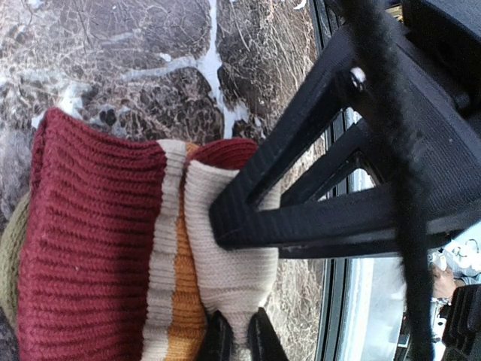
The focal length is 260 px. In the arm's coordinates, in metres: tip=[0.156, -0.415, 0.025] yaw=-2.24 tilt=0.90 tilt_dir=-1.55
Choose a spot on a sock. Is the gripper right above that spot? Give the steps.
Sock: at (13, 235)
Going straight down, the gripper lands at: (214, 306)
Gap right in the picture ≈ -0.074 m
Gap up in the picture ≈ 0.034 m
Picture right, in the arm's axes = (cos(yaw), sin(yaw)) = (cos(-2.24), sin(-2.24)) = (-0.620, -0.784)
Picture up, in the arm's axes = (-sin(yaw), cos(yaw)) = (0.784, -0.620)
Move = gap right * picture right + gap up * picture up = -0.074 * (-0.620, -0.784) + 0.034 * (0.784, -0.620) = (0.073, 0.037) m
New position = tip + move = (0.156, -0.415) + (0.073, 0.037) = (0.229, -0.378) m
Length of the move = sqrt(0.073^2 + 0.037^2) = 0.082 m
Lined up (within 0.02 m)? 0.082 >= 0.02, so no
